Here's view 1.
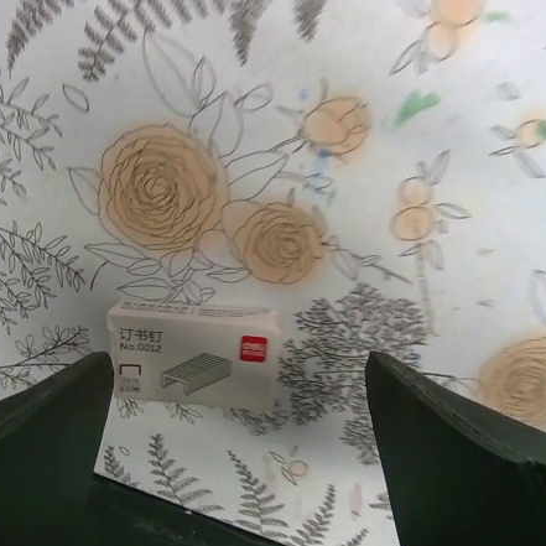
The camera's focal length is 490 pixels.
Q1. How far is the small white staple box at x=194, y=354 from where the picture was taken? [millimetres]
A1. 155

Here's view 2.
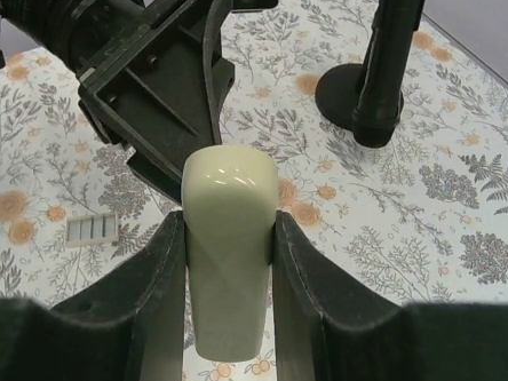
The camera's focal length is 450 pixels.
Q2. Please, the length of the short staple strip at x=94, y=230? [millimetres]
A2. 55

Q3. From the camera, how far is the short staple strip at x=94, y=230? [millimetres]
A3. 478

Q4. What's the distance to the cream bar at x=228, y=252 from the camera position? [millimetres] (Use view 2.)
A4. 134

